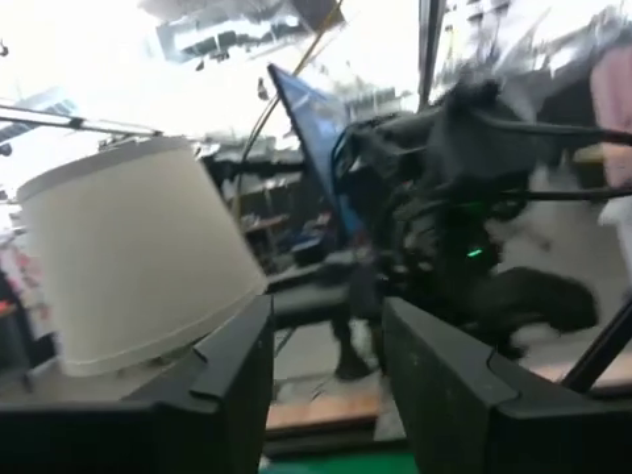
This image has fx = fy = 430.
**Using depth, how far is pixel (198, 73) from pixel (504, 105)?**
3.976 m

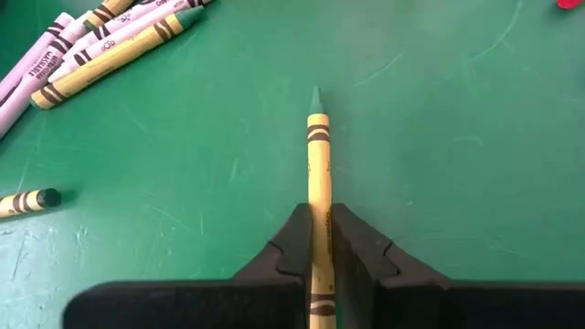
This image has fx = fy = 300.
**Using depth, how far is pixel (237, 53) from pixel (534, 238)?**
0.124 m

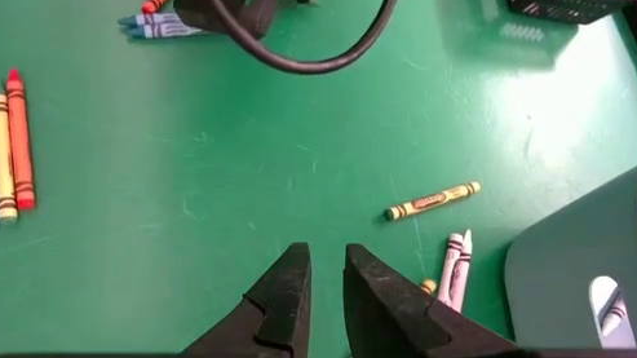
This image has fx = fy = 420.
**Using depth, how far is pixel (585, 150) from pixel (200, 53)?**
0.328 m

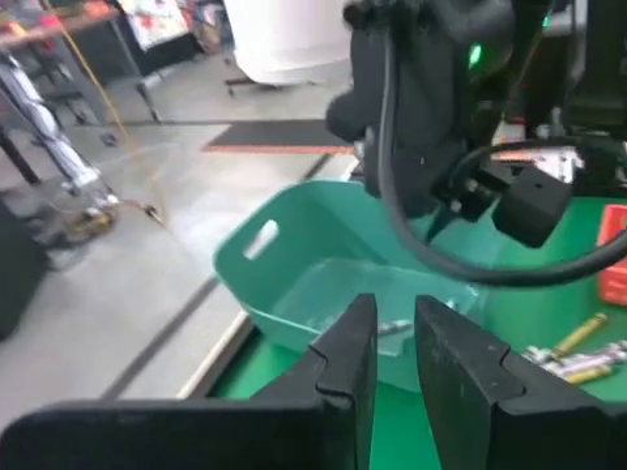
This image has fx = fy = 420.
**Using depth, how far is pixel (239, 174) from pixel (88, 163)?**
1.366 m

